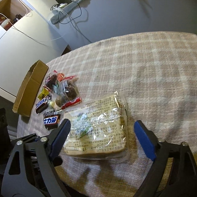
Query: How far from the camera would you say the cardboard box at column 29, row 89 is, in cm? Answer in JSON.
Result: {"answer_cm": 31}
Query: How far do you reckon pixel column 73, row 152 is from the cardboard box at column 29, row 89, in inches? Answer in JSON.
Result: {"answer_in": 13}
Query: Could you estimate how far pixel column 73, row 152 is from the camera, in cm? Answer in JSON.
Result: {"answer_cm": 12}
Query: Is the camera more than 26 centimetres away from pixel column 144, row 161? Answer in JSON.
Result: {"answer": false}
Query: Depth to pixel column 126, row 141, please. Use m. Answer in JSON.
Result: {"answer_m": 0.10}
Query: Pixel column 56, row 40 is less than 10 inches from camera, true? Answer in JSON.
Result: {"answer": false}
